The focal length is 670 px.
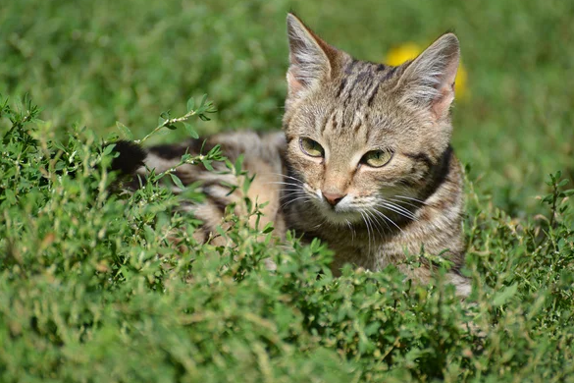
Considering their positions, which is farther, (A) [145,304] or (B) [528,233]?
(B) [528,233]

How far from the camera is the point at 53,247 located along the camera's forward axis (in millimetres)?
2418

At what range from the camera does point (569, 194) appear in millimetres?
3192

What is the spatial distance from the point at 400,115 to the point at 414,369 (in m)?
1.37

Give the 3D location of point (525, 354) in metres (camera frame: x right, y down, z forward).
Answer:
(0.86, 0.58, 2.42)

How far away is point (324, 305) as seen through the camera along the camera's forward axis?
2534mm

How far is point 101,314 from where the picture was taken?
7.46 feet

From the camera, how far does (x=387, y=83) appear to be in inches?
136

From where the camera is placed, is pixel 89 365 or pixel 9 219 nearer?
pixel 89 365

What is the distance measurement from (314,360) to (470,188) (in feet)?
6.05

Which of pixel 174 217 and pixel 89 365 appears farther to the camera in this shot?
pixel 174 217

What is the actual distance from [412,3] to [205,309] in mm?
5617

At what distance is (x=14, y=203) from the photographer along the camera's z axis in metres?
2.59

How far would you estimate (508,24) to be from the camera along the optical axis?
6.80 m

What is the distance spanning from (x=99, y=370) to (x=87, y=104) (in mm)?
3053

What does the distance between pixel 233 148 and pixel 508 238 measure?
1661 millimetres

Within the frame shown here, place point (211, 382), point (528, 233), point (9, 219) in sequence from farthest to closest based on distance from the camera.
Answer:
point (528, 233) > point (9, 219) > point (211, 382)

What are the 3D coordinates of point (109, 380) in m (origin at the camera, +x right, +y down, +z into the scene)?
(-0.52, 0.56, 1.99)

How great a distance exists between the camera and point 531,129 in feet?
18.0

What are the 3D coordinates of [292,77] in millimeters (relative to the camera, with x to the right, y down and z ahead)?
(33, -633, 3725)

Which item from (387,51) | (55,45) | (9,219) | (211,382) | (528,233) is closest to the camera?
(211,382)

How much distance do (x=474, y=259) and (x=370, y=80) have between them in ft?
3.64

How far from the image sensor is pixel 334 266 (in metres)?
3.58
